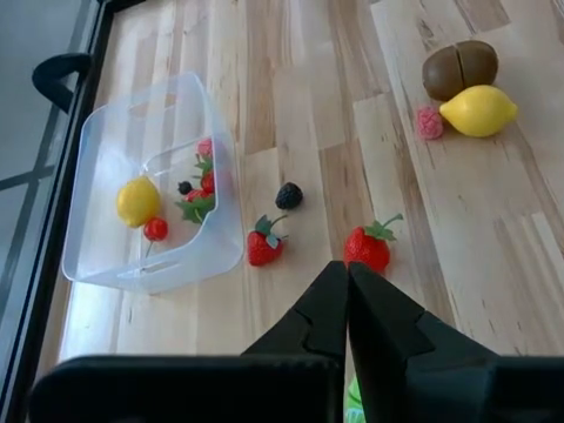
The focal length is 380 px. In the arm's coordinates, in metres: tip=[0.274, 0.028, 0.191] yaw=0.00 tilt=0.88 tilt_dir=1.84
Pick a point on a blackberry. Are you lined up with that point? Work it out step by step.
Blackberry: pixel (289, 195)
Spot straight below the gripper: (417, 361)
Error right in the picture ≈ -0.095 m
Error up in the picture ≈ 0.145 m
Picture right, in the arm's axes = (cos(yaw), sin(yaw)) = (cos(0.00), sin(0.00)) = (1.000, 0.000)
Picture up, in the arm's axes = (-sin(yaw), cos(yaw)) = (0.000, 1.000)
Move = error right · picture right + error up · picture up = -0.095 · (1.000, 0.000) + 0.145 · (0.000, 1.000) = (-0.095, 0.145) m
Goal = tip + move = (0.274, 0.028) + (-0.095, 0.145) = (0.179, 0.173) m
Length of the move = √((-0.095)² + 0.145²) = 0.173 m
Lined up (within 0.02 m)? 0.173 ≥ 0.02, so no
